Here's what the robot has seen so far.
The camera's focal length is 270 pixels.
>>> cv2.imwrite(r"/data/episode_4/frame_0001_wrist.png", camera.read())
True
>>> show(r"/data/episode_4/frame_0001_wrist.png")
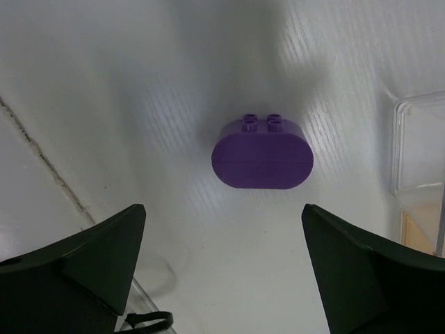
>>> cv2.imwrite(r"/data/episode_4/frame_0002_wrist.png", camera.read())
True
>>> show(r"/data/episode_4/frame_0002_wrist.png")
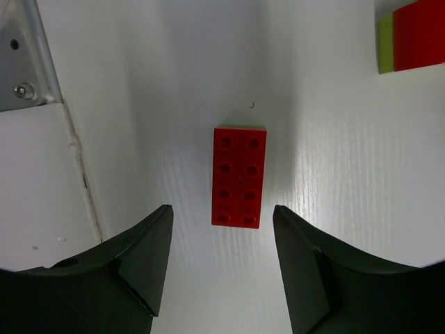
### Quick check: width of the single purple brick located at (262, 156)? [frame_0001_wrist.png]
59 millimeters

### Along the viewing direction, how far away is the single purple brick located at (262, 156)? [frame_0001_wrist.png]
162 millimeters

